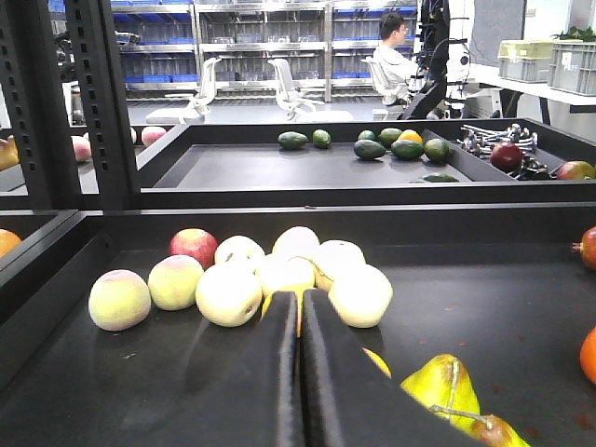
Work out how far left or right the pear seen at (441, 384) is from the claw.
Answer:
Estimate: 128 mm to the right.
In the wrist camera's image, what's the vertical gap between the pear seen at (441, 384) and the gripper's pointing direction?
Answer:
214 mm down in the wrist view.
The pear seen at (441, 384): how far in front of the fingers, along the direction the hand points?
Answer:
I'd say 217 mm.
